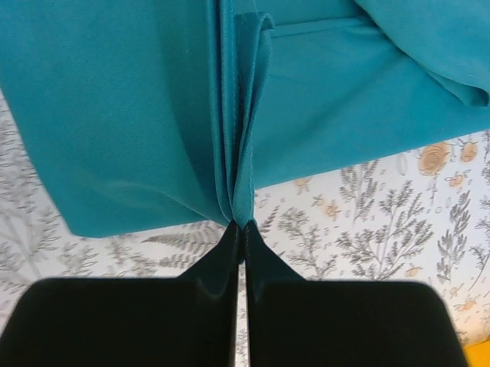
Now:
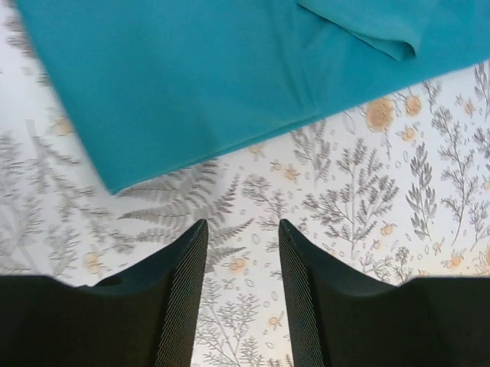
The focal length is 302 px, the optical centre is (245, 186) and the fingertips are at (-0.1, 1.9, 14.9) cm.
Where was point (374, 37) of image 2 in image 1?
[448, 79]
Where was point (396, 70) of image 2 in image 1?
[462, 114]
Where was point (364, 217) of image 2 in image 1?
[393, 258]
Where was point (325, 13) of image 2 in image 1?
[403, 47]
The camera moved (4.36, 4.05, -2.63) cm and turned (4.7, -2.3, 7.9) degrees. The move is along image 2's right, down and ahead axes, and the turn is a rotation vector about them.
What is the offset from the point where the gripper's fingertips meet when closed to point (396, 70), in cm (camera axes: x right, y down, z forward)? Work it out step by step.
In image 1: (462, 114)
Lens distortion: small
Without the rotation = (462, 114) rotated by (-4.7, 2.3, -7.9) degrees = (466, 108)
Parallax in x = 466 - 396 = 70 px
Pixels from centre = 466 - 245 = 221 px
Depth = (focal length * move right - pixels from centre * move ahead) / parallax = (302 * 4.36 - 221 * (-2.63)) / 70 = (1316.72 - (-581.23)) / 70 = 1897.95 / 70 = 27.1 cm
Right of the camera ≈ 13.8 cm
Down from the camera ≈ -10.6 cm
Offset = (right, down, depth) - fingertips = (13.8, -10.6, 27.1) - (-0.1, 1.9, 14.9) = (13.9, -12.5, 12.2) cm
Would closing now pinch that exact spot? no
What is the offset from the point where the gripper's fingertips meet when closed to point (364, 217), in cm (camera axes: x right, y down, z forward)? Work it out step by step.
In image 1: (393, 258)
Lens distortion: small
Without the rotation = (393, 258) rotated by (-4.7, 2.3, -7.9) degrees = (422, 264)
Parallax in x = 422 - 364 = 58 px
Pixels from centre = 422 - 245 = 177 px
Depth = (focal length * move right - pixels from centre * move ahead) / parallax = (302 * 4.36 - 177 * (-2.63)) / 58 = (1316.72 - (-465.51)) / 58 = 1782.23 / 58 = 30.7 cm
Right of the camera = (x - centre x) * depth / focal length = (364 - 245) * 30.7 / 302 = 12.1 cm
Down from the camera = (y - centre y) * depth / focal length = (217 - 186) * 30.7 / 302 = 3.2 cm
Offset = (right, down, depth) - fingertips = (12.1, 3.2, 30.7) - (-0.1, 1.9, 14.9) = (12.2, 1.3, 15.8) cm
Would closing now pinch that exact spot? no
